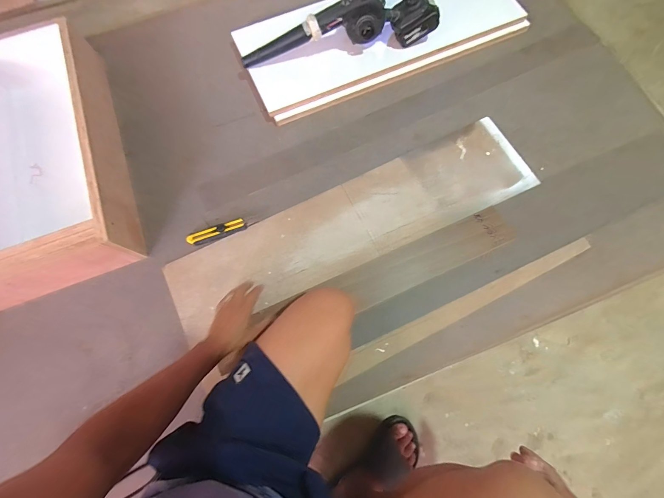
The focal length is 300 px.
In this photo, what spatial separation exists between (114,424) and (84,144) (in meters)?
0.571

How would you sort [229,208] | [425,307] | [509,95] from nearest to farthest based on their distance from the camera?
1. [425,307]
2. [229,208]
3. [509,95]

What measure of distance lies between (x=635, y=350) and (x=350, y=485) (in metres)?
0.750

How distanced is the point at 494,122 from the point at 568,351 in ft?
2.011

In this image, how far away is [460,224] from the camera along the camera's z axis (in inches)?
27.22

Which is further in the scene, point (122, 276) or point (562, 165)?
point (562, 165)

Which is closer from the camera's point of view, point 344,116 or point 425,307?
point 425,307

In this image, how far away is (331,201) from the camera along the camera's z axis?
73.4 centimetres

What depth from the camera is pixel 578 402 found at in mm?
697

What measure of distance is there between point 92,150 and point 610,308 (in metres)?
1.273

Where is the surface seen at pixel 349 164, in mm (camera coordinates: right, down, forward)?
(45, -218, 761)

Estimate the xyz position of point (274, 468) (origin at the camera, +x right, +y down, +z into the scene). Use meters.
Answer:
(-0.084, 0.322, 0.434)

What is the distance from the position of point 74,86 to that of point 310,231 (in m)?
0.633

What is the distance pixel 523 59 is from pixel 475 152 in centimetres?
36.6

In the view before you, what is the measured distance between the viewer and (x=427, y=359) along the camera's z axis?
2.083 ft

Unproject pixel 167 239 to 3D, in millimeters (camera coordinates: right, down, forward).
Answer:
(-394, -22, 709)

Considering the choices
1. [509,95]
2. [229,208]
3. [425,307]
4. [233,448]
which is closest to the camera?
[233,448]

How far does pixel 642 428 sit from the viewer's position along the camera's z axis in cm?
67.9

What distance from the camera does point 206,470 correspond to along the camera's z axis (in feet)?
1.352

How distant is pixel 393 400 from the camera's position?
70.4 centimetres

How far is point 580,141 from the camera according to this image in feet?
2.568

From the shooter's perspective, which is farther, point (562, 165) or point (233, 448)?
point (562, 165)

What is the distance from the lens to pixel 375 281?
2.148 ft
